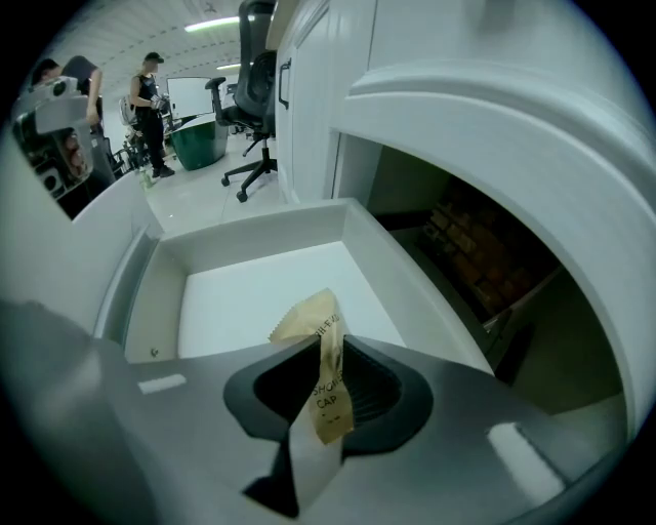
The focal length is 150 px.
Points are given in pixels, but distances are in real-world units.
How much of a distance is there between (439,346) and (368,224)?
0.416 ft

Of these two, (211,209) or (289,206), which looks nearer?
(289,206)

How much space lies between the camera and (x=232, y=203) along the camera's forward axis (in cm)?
85.1

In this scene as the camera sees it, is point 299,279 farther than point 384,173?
No

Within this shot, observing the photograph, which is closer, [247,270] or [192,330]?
[192,330]

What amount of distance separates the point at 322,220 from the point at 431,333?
15.4 centimetres

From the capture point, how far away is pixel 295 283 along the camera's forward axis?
15.9 centimetres

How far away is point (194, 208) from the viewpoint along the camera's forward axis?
2.684 ft

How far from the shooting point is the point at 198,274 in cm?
15.2

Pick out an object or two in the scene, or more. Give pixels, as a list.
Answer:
- tan shower-cap packet [325,359]

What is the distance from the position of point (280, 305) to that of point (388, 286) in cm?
10.5

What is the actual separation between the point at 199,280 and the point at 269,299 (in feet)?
0.301

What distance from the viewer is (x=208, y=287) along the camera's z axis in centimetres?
14.4

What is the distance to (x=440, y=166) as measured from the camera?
50 mm

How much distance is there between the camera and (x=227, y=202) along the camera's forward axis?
0.858 meters

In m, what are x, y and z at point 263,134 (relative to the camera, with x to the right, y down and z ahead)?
(-0.401, -0.781, 0.763)

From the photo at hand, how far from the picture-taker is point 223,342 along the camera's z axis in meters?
0.113

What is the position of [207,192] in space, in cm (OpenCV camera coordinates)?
(-94.0, -53.0, 96.3)
